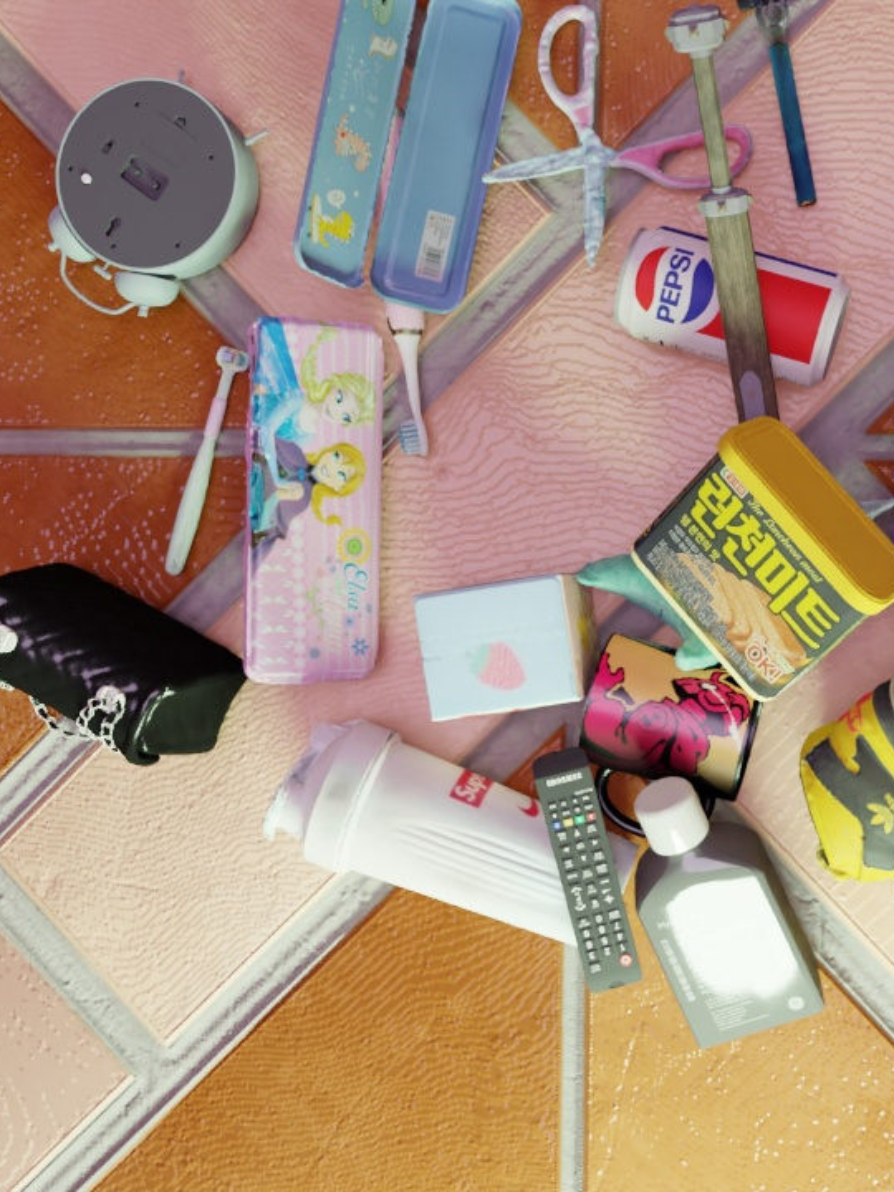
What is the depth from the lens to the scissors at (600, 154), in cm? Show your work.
Edges: (554, 13), (747, 164)
Physical size parallel to the image plane ≈ 15.4 cm
Size in pixels = sqrt((747 - 554)^2 + (164 - 13)^2) = 245 px
Focal length ≈ 1520 px
Distance = focal length * physical size / size in pixels = 1520 * 15.4 / 245 = 95.5 cm
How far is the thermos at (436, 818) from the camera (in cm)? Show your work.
Edges: (263, 822), (570, 917)
Physical size parallel to the image plane ≈ 20.1 cm
Size in pixels = sqrt((570 - 263)^2 + (917 - 822)^2) = 321 px
Distance = focal length * physical size / size in pixels = 1520 * 20.1 / 321 = 95.2 cm
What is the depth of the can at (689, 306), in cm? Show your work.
Edges: (619, 272), (837, 333)
Physical size parallel to the image plane ≈ 13.8 cm
Size in pixels = sqrt((837 - 619)^2 + (333 - 272)^2) = 226 px
Distance = focal length * physical size / size in pixels = 1520 * 13.8 / 226 = 92.8 cm
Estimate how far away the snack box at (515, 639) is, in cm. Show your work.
Edges: (421, 659), (594, 634)
Physical size parallel to the image plane ≈ 10.8 cm
Size in pixels = sqrt((594 - 421)^2 + (659 - 634)^2) = 175 px
Distance = focal length * physical size / size in pixels = 1520 * 10.8 / 175 = 93.8 cm
